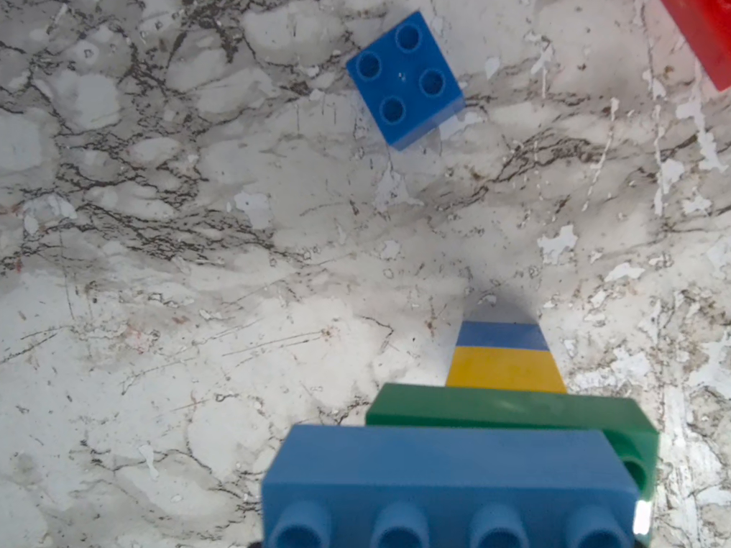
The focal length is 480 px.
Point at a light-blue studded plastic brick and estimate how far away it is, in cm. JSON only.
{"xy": [453, 539], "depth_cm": 8.0}
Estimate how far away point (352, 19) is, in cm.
18.9
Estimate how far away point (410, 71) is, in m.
0.17
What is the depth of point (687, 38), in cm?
17.4
